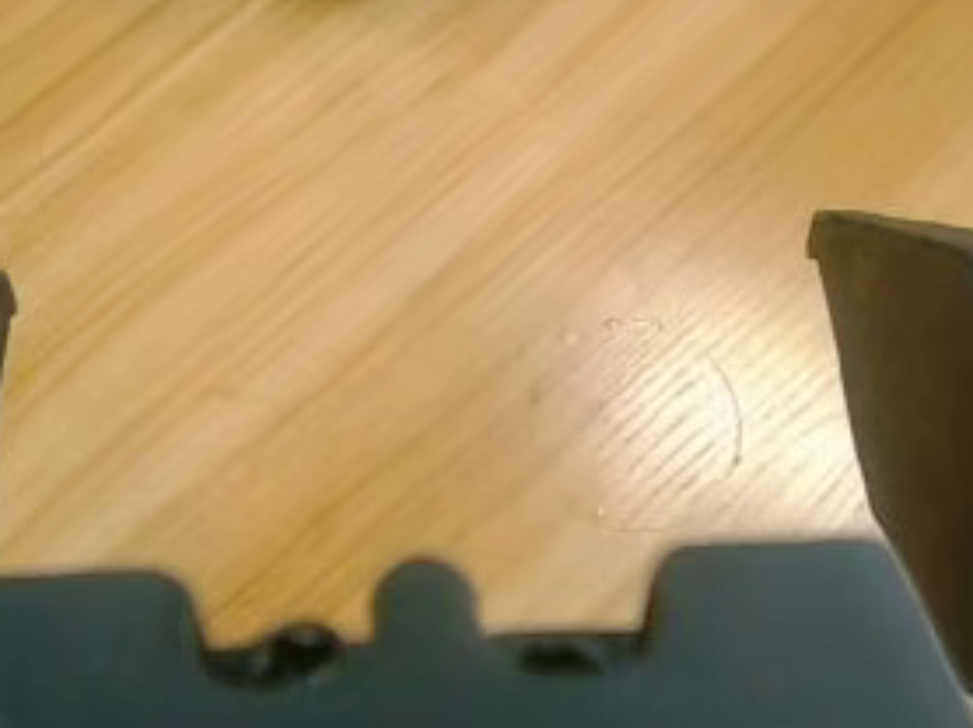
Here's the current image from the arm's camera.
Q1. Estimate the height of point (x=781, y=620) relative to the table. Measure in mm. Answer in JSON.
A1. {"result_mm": 223}

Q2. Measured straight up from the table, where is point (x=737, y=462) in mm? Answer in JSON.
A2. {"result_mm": 0}

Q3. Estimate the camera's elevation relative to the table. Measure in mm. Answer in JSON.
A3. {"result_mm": 277}

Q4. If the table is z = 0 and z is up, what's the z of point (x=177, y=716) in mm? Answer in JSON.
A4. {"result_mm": 223}

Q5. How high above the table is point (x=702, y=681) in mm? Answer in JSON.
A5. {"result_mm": 225}

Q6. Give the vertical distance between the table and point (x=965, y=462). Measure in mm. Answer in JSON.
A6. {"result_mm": 191}

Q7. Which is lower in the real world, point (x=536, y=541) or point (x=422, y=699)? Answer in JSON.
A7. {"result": "point (x=536, y=541)"}

